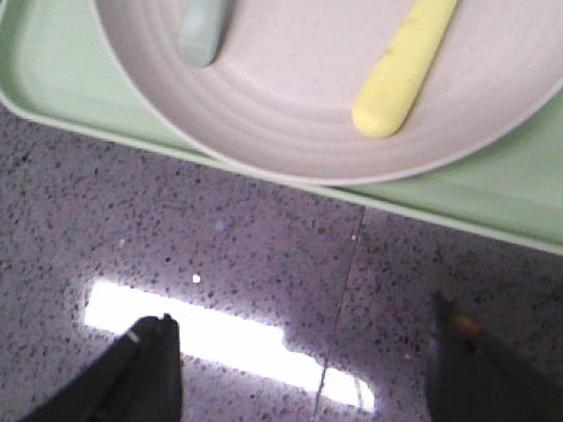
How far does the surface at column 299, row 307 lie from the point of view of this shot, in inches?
It's 10.2 in away.
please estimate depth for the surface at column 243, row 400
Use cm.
I'd say 26.0 cm.
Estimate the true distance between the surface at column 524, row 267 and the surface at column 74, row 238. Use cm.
I get 20.0 cm.
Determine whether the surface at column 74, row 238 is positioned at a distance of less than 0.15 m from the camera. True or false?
False
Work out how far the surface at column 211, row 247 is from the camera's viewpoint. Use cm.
Around 27.0 cm.
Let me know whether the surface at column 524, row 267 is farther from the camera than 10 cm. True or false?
True
